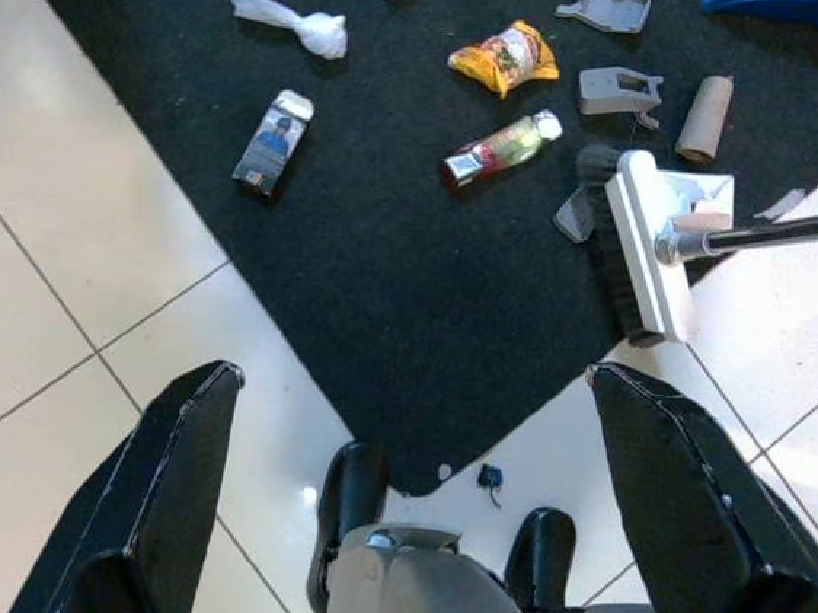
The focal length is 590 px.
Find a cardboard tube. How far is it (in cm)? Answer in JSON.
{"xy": [702, 120], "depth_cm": 73.3}
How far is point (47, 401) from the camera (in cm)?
65.3
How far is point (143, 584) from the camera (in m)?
0.069
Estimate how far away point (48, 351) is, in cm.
65.8
